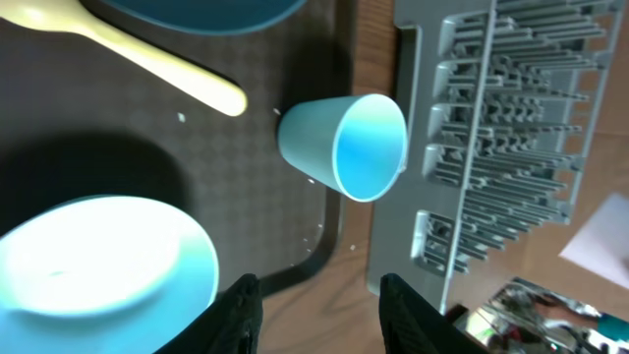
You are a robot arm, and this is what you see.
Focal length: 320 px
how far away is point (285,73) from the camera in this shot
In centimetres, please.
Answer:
26.3 centimetres.
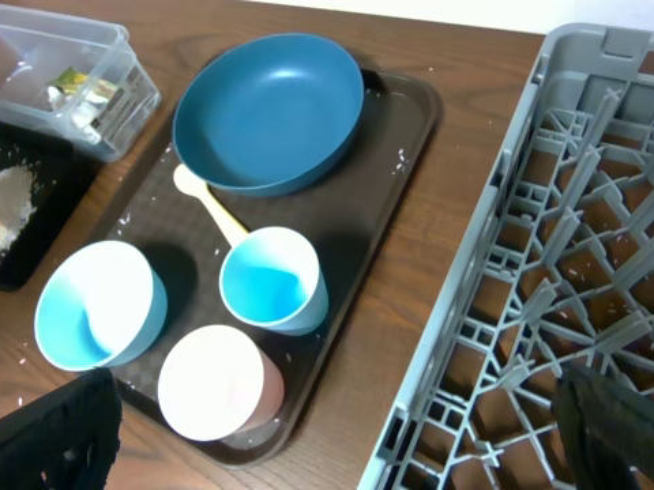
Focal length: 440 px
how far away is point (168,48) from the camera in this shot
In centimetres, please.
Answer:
60.0 centimetres.
